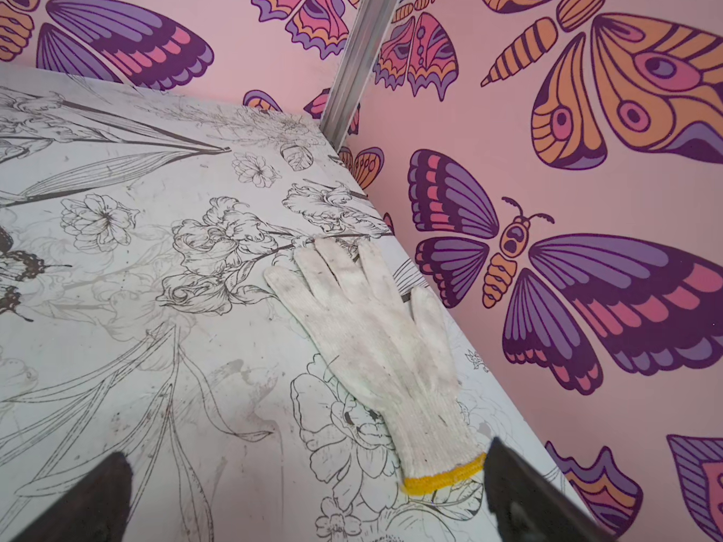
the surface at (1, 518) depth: 0.135 metres
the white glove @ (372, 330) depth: 0.304 metres
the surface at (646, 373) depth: 0.295 metres
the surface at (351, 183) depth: 0.466 metres
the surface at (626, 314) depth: 0.303 metres
